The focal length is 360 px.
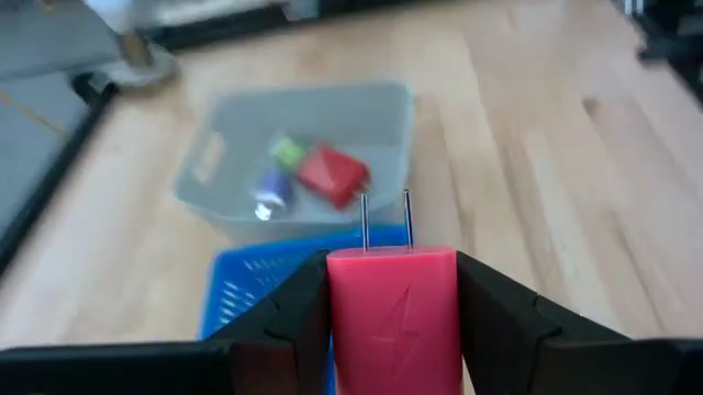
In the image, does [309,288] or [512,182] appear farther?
[512,182]

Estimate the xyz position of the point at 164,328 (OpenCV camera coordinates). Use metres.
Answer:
(-0.168, 0.112, 0.311)

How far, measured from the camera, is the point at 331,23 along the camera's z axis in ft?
1.764

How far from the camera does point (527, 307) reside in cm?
6.8

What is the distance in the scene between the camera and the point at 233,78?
20.02 inches

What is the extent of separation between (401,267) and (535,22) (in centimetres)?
48.0

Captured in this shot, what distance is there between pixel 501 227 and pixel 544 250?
37 millimetres

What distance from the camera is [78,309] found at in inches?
13.39

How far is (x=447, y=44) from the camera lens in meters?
0.452

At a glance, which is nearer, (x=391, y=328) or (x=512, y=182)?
(x=391, y=328)

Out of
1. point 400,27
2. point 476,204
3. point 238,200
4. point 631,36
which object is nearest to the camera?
point 476,204

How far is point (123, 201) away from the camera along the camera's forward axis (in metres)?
0.413

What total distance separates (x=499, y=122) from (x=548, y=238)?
5.34 inches

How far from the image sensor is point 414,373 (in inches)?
3.28

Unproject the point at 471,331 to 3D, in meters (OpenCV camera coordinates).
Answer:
(0.028, 0.031, 0.083)

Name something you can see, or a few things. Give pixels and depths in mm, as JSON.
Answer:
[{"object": "red block", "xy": [333, 173], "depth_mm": 331}, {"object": "red charger plug", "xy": [392, 313], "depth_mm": 83}]

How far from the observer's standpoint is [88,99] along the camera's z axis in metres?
0.536

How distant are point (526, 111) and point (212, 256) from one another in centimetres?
34.6
